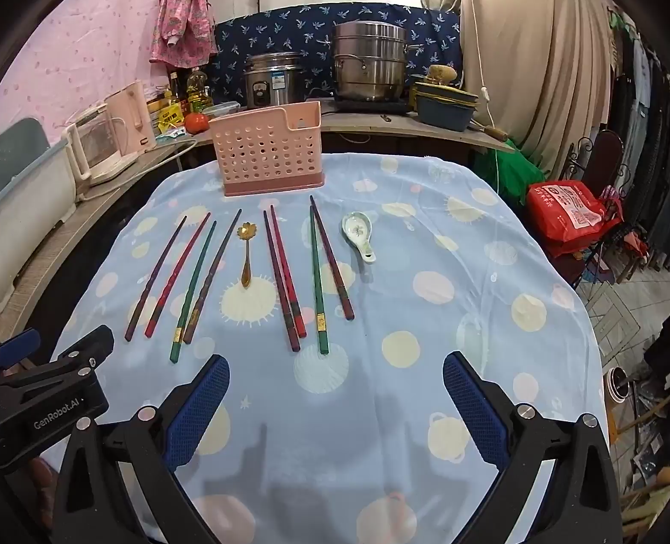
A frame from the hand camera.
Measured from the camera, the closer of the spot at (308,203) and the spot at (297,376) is the spot at (297,376).
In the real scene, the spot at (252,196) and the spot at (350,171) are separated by 0.185 m, point to point.
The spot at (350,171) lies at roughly 0.472 m from the camera.
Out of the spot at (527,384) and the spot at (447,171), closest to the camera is the spot at (527,384).
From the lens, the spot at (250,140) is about 0.377 m away.
